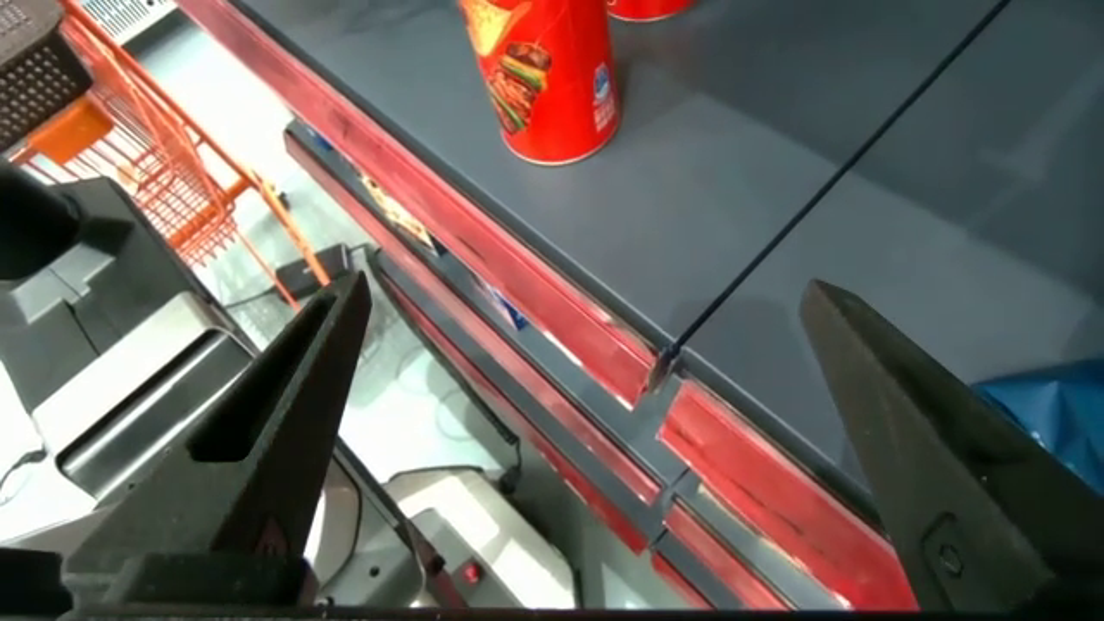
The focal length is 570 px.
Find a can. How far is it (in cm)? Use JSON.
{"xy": [542, 45], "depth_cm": 23.1}
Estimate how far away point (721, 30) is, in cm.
32.7
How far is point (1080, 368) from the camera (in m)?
0.207
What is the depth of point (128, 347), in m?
0.427
